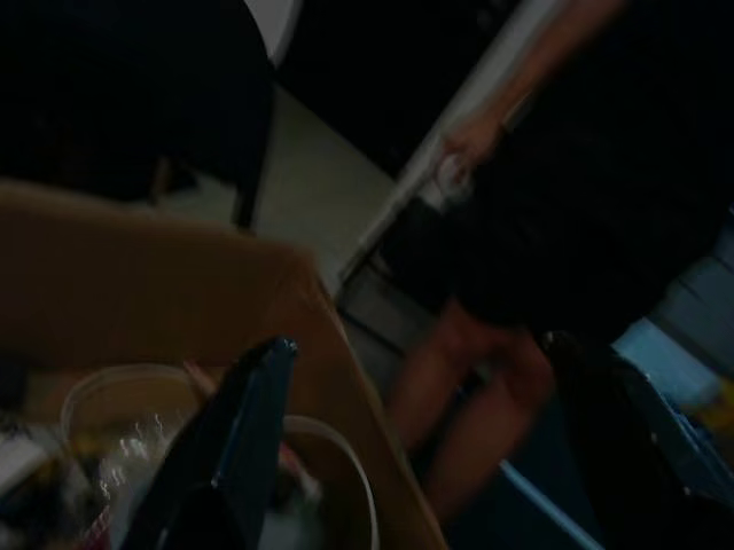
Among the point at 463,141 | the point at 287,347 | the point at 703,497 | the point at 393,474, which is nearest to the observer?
the point at 703,497

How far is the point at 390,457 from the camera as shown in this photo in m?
0.345

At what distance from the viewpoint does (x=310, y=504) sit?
0.376 m

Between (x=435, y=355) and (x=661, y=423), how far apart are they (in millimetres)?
802

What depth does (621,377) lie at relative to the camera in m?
0.081

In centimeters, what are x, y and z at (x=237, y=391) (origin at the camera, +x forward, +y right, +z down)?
(7.9, -2.3, 2.0)

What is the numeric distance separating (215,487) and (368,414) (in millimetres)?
311

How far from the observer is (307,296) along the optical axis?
0.426 meters

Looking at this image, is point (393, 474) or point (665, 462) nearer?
point (665, 462)

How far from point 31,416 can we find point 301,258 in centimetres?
24.7

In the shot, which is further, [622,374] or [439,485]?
[439,485]

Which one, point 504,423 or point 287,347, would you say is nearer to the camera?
point 287,347

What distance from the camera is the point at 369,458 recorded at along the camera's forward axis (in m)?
0.358

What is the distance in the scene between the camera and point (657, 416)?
2.87 inches

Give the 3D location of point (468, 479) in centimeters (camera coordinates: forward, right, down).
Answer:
(90.1, 18.7, 39.8)

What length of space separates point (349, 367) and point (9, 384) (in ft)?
0.843

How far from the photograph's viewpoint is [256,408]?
79mm

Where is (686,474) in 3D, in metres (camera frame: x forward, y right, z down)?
(0.063, 0.043, 0.027)

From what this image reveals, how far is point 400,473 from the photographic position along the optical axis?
33.7 cm

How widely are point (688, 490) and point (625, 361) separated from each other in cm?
2.7

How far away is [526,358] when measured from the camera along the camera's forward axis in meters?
0.823

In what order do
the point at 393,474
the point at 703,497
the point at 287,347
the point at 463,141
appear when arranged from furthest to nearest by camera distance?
the point at 463,141 > the point at 393,474 > the point at 287,347 > the point at 703,497
